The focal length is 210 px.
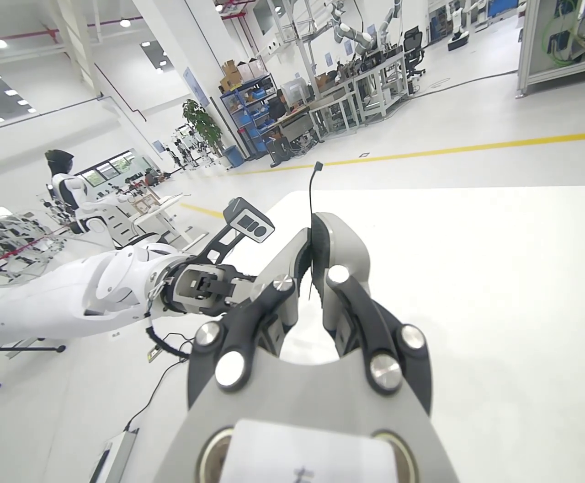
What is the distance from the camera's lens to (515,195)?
439 millimetres

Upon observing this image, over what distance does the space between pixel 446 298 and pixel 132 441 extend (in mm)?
1652

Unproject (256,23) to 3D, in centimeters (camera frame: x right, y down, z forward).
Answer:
(-146.0, -549.6, 552.4)

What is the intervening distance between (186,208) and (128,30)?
5.114 meters

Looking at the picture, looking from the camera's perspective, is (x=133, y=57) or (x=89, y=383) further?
(x=133, y=57)

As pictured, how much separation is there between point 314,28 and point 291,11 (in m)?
0.439

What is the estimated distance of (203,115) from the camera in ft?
14.735

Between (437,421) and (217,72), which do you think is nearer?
(437,421)

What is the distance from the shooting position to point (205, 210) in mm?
3534

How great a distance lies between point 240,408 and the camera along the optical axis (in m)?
0.052

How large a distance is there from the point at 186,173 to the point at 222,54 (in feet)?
10.631

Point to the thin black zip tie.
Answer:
(318,166)

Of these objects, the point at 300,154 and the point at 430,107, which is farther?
the point at 300,154

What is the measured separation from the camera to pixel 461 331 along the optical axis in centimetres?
29.3

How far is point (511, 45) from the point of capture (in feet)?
11.804

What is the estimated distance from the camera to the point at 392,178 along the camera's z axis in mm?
2013

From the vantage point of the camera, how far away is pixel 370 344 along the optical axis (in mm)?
62

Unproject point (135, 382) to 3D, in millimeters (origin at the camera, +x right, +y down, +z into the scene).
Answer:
(-1147, 1024, 1335)
